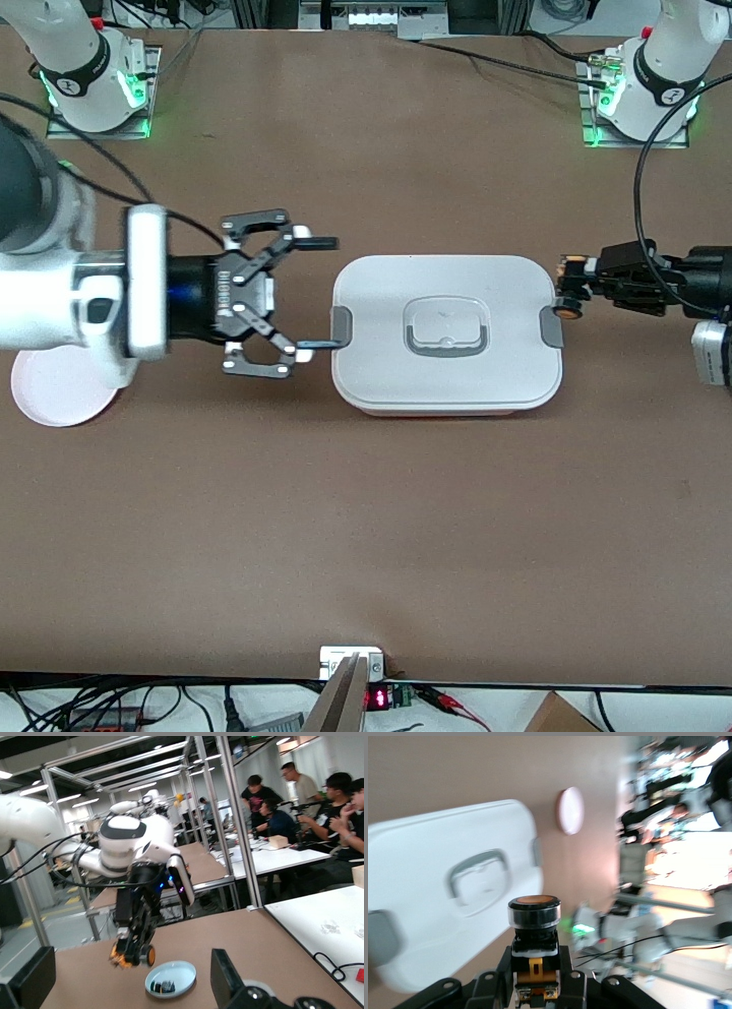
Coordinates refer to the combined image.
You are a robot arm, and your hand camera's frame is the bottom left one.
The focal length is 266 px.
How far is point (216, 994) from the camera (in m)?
0.134
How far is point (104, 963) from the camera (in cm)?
119.8
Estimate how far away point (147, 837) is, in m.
0.568
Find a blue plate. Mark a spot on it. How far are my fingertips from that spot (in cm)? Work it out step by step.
Where the fingertips would meet: pixel (135, 953), depth ≈ 16.4 cm
Blue plate: pixel (171, 978), depth ≈ 93.9 cm
Forward = object depth - fingertip depth = 93.9 - 16.4 = 77.5 cm
Right of the fingertips ≈ 7.4 cm
Down from the fingertips ≈ 37.1 cm
Total distance = √(forward² + right² + down²) = √(77.5² + 7.4² + 37.1²) = 86.2 cm
